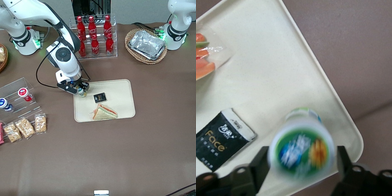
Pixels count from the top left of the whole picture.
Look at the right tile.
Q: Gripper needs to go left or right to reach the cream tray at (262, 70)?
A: For alignment with the cream tray at (262, 70), the direction of travel is left.
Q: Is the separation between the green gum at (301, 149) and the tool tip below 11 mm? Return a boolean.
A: false
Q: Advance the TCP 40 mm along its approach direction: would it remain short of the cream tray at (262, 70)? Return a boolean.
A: true
